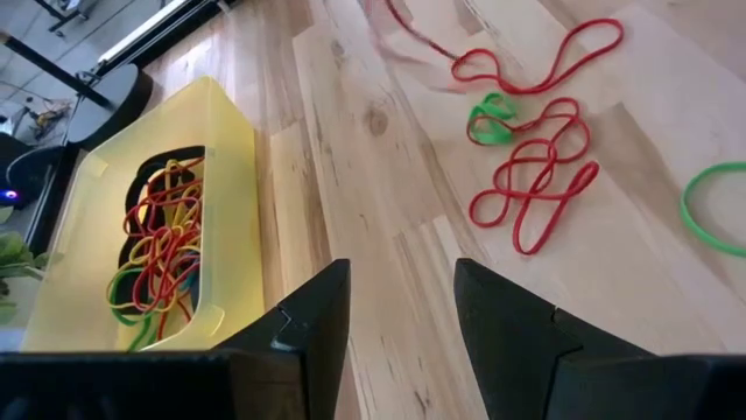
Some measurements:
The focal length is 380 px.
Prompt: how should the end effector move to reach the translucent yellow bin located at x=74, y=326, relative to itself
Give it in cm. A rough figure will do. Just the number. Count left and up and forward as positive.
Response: (26, -14, 16)

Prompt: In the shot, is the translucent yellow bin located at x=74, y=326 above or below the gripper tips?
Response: below

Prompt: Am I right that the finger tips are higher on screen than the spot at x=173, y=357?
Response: yes

